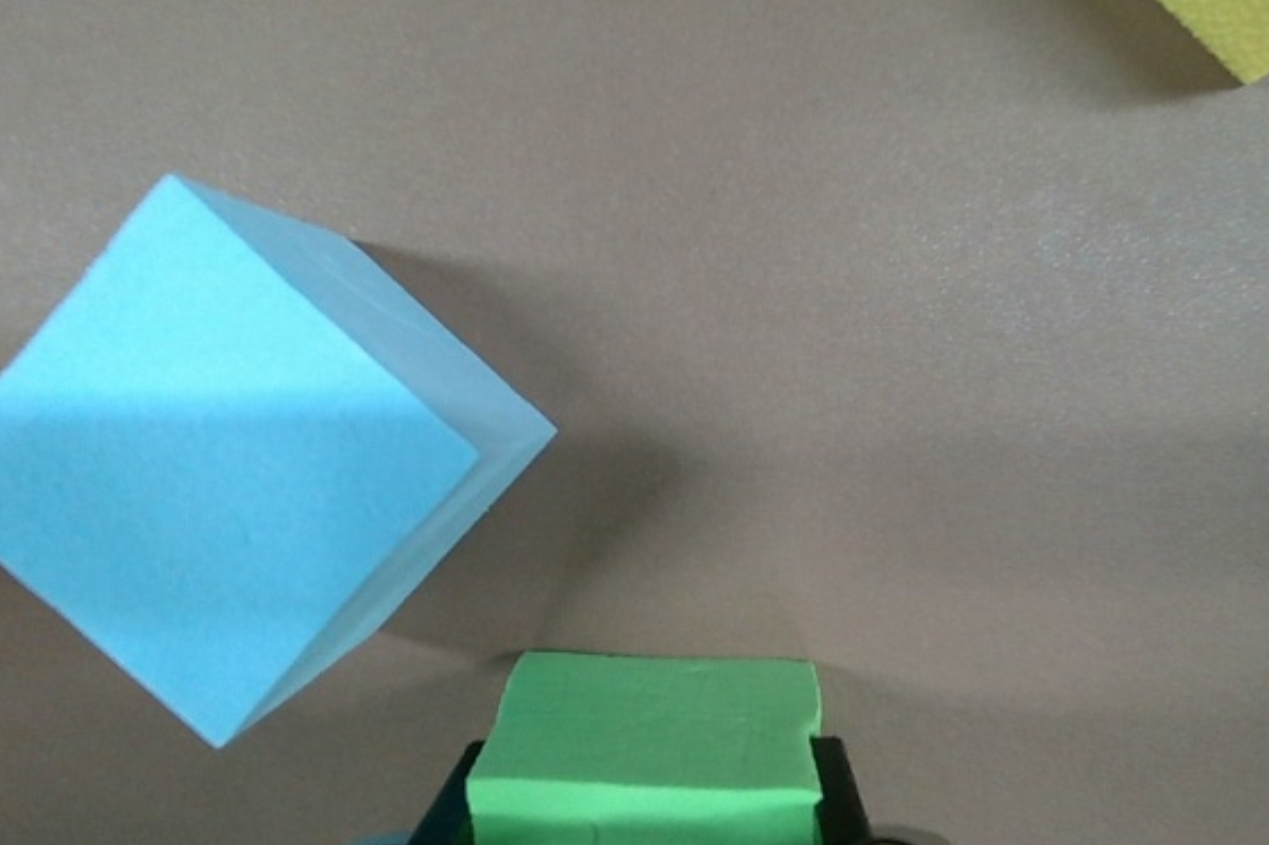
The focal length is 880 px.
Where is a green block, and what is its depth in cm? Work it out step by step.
Location: (651, 821)
Edges: (472, 826), (821, 826)
Span in the image = 821 - 472 = 349 px
Actual span ≈ 5.3 cm
Distance from the camera = focal length · actual span / span in the image = 880 · 5.3 / 349 = 13.4 cm
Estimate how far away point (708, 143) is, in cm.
17.8
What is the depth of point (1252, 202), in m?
0.178
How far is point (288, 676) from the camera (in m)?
0.132
